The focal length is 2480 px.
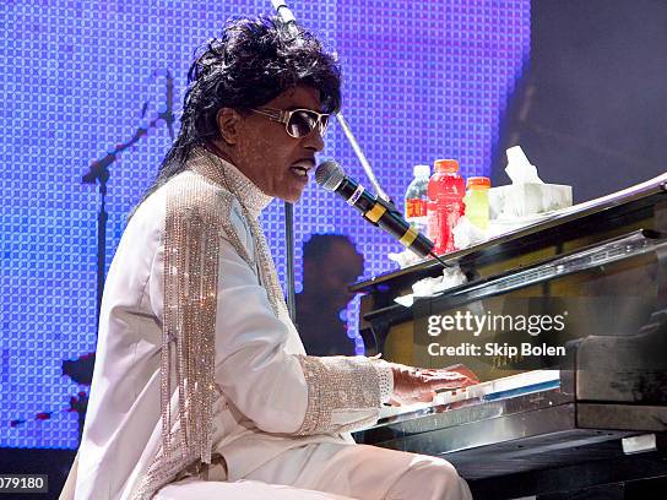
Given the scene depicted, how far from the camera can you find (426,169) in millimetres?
8467

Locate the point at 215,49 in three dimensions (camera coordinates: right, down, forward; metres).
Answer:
(-0.28, -0.47, 5.84)

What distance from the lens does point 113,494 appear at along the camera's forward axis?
16.4 feet

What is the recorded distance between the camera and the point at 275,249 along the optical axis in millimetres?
11330

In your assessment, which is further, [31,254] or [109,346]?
[31,254]

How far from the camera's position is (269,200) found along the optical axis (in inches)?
228

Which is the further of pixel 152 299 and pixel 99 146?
pixel 99 146

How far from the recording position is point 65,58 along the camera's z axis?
11.2 m

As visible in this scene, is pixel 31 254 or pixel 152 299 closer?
pixel 152 299

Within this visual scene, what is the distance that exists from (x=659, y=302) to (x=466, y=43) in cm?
700

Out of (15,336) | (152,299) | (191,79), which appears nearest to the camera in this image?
(152,299)

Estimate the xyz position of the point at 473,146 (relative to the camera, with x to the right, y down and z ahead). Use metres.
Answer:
(0.66, -0.49, 11.72)

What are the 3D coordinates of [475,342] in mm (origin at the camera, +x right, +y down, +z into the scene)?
(389, 255, 6826)

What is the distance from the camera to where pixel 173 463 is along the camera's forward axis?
16.0 feet

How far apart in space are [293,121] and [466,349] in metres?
1.35

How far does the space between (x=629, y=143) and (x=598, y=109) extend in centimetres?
22

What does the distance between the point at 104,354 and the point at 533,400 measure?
907mm

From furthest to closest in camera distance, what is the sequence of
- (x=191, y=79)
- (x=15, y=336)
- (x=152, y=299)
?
(x=15, y=336) > (x=191, y=79) > (x=152, y=299)

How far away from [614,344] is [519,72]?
23.7 feet

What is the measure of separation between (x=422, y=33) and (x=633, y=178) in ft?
4.04

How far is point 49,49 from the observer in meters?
11.1

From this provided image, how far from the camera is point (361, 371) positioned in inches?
209

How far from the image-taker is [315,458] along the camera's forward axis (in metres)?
5.03
